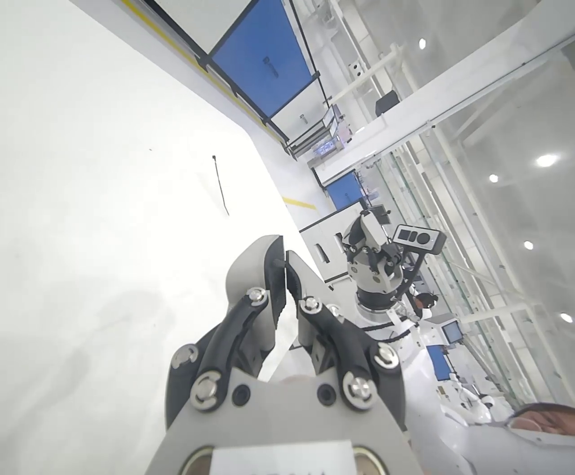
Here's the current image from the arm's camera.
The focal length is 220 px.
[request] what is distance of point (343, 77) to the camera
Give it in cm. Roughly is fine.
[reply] ~421 cm
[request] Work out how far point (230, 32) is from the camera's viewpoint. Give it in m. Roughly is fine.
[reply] ~1.68 m
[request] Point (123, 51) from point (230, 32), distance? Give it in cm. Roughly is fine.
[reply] ~207 cm
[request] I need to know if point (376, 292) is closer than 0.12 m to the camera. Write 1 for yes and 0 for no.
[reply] 0
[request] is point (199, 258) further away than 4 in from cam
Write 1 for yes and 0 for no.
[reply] 1
